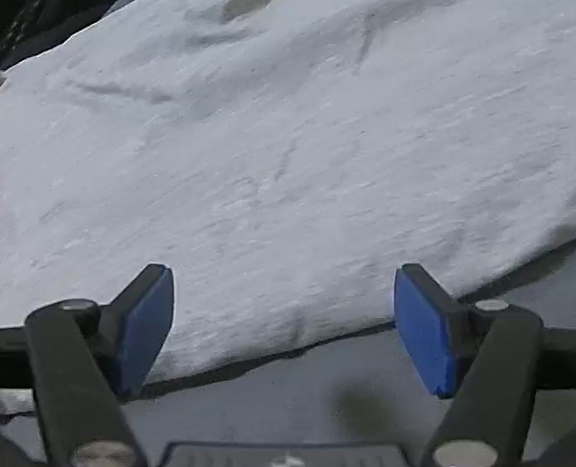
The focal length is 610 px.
| depth reading for the spot at x=106, y=424 | 6.6 centimetres. |
| closest between the spot at x=277, y=60 and the spot at x=299, y=411 | The spot at x=299, y=411. |
| the spot at x=312, y=211 depth (from camera) | 24.7 centimetres. |
| true distance the spot at x=52, y=256 to the spot at x=299, y=411 | 18.5 centimetres. |
| viewer distance to the spot at x=477, y=160 | 21.2 centimetres. |
| direct distance the spot at x=477, y=160–the spot at x=277, y=60 | 13.9 centimetres. |
| the spot at x=106, y=424 / the spot at x=75, y=399 distance | 0.7 centimetres. |
| the spot at x=75, y=399 range from camera | 7.1 centimetres. |
